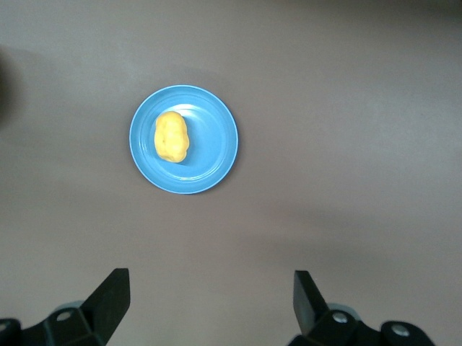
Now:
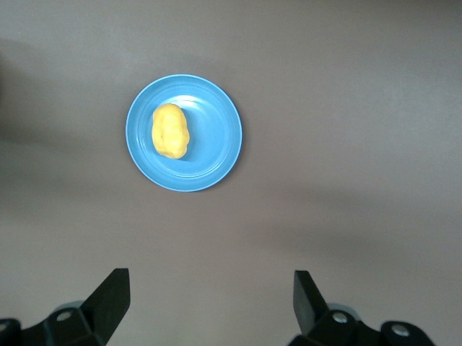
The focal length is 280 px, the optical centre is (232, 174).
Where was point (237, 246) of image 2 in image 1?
[231, 247]
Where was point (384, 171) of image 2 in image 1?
[368, 177]
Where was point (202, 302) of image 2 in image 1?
[197, 302]
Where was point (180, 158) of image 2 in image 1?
[180, 162]
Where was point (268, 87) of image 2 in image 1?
[263, 99]
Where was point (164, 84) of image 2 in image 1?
[167, 94]
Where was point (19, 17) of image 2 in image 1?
[33, 30]
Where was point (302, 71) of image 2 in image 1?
[293, 85]
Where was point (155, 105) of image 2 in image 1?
[158, 112]
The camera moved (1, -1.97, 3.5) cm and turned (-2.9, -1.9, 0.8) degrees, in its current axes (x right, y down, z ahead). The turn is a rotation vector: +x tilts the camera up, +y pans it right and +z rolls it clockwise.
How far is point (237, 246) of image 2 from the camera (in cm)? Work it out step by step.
Same point in image 1: (231, 247)
Lens distortion: small
Without the rotation = (231, 247) rotated by (2.9, 1.9, -0.8) degrees = (241, 232)
Parallax in y = 232 - 246 = -14 px
Pixels from centre = 232 - 174 = 58 px
Depth = (focal length * move down - pixels from centre * move ahead) / parallax = (280 * (-1.97) - 58 * 3.5) / (-14) = (-551.6 - 203) / (-14) = -754.6 / (-14) = 53.9 cm
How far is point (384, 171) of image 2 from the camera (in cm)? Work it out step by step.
Same point in image 1: (368, 177)
Lens distortion: small
Without the rotation = (368, 177) rotated by (2.9, 1.9, -0.8) degrees = (380, 161)
Parallax in y = 161 - 171 = -10 px
Pixels from centre = 161 - 174 = -13 px
Depth = (focal length * move down - pixels from centre * move ahead) / parallax = (280 * (-1.97) - (-13) * 3.5) / (-10) = (-551.6 - (-45.5)) / (-10) = -506.1 / (-10) = 50.6 cm
